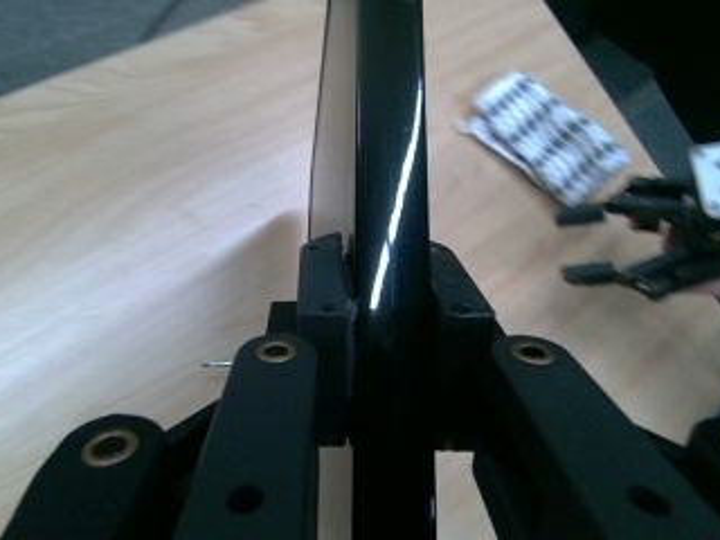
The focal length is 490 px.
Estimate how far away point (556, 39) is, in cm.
56.3
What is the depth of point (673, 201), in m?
0.39
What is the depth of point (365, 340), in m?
0.08
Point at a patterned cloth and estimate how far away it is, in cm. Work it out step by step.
Location: (556, 145)
Opposite edges: (482, 92), (604, 181)
Size in the image = √((604 - 482)² + (181 - 92)²) = 151 px
Physical size ≈ 14.6 cm
Depth = focal length × physical size / size in the image = 490 × 14.6 / 151 = 47.4 cm
